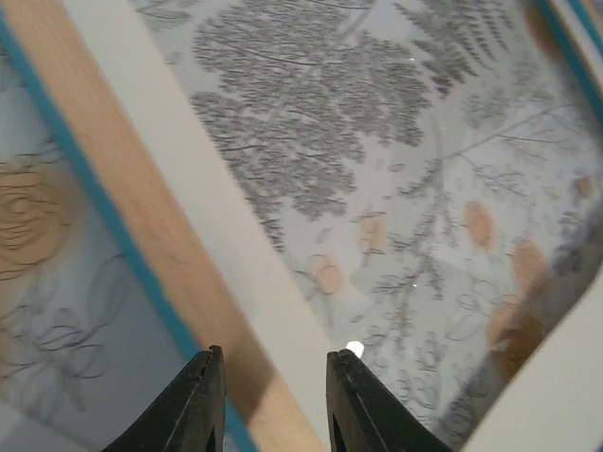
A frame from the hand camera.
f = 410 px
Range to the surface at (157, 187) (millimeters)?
115 mm
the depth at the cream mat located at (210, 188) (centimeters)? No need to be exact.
13 cm
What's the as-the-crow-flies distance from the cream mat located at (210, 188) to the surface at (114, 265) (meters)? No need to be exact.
0.04 m
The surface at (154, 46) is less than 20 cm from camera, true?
yes
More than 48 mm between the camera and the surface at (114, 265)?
yes
